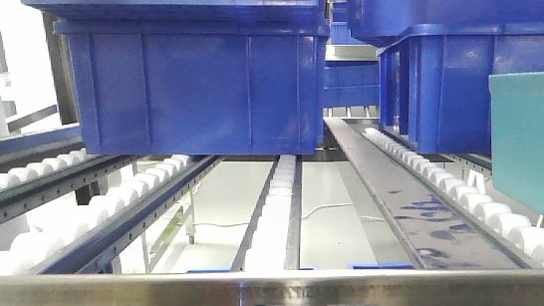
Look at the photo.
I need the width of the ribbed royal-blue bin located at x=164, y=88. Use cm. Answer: ~17.3 centimeters
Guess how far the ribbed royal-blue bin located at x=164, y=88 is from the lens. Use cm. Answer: ~65.7 centimeters
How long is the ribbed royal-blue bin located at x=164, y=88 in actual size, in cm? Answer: ~32.4 centimeters
